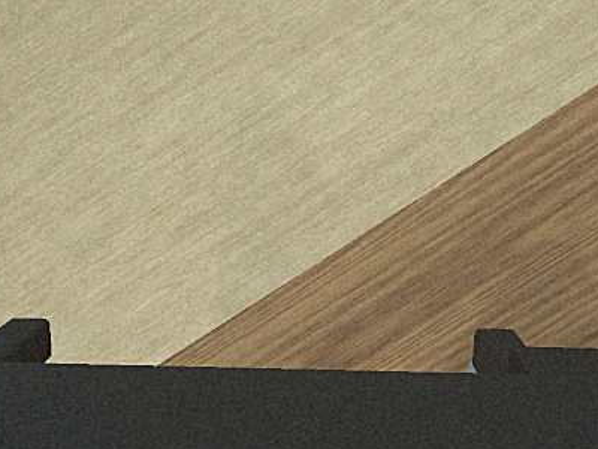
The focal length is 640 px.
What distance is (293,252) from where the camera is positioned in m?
1.27

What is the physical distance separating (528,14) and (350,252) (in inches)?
46.64

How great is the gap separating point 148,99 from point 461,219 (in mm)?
1385

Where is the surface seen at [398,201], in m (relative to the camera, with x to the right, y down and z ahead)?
(0.194, -0.045, 1.247)

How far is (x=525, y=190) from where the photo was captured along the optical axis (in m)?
0.32

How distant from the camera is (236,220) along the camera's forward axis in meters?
1.35

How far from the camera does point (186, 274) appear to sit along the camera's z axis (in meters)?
1.34

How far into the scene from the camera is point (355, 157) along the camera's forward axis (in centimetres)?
132.4

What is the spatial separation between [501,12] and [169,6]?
2.852 feet

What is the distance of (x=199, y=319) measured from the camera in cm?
128.0

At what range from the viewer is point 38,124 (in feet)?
5.56

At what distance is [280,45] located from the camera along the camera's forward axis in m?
1.53

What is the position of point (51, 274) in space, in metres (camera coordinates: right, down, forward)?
(-0.554, 0.112, 1.458)

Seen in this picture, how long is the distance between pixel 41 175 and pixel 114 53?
0.38 metres

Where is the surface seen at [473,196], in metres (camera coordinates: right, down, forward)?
(0.091, -0.014, 0.332)

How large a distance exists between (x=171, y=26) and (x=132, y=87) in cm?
20.0

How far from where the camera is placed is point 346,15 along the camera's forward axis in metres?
1.51
